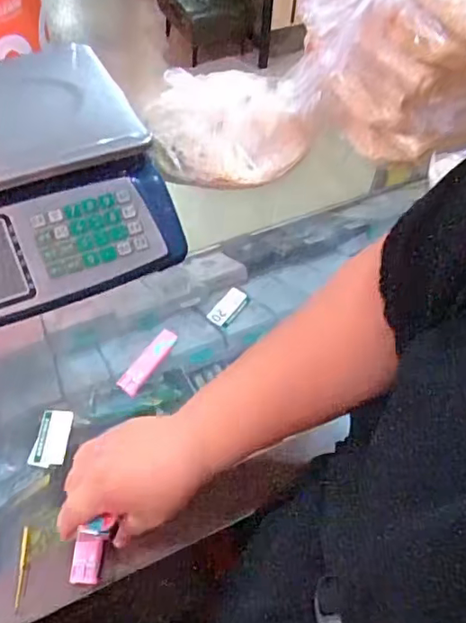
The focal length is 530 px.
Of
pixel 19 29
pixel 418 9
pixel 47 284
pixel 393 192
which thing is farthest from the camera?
pixel 19 29

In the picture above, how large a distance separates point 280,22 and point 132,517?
2661 mm

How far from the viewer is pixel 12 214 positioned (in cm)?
58.1

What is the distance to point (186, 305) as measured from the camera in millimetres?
929

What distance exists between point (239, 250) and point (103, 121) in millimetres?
447

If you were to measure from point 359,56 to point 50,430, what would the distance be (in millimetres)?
604

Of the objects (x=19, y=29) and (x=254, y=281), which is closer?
(x=254, y=281)

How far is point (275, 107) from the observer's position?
0.770 metres

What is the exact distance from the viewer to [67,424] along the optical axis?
0.544m

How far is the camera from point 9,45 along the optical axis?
72.18 inches

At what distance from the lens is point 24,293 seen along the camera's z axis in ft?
1.886

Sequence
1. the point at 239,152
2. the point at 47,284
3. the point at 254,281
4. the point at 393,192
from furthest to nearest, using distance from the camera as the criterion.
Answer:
the point at 393,192
the point at 254,281
the point at 239,152
the point at 47,284

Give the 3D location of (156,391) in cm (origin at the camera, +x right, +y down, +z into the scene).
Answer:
(-11.1, 11.5, 77.2)

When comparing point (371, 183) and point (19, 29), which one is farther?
point (19, 29)

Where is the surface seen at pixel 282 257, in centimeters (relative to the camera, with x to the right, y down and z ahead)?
(9.6, -10.4, 103.6)

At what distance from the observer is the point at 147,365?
57.0 centimetres

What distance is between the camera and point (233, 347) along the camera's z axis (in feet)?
2.688

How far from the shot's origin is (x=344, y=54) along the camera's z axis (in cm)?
70.2

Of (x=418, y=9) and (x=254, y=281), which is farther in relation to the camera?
(x=254, y=281)

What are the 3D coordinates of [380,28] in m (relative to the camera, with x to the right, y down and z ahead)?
(0.191, -0.365, 0.689)

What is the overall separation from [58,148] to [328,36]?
0.378 meters

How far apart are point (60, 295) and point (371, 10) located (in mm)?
521

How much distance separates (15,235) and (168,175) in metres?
0.238
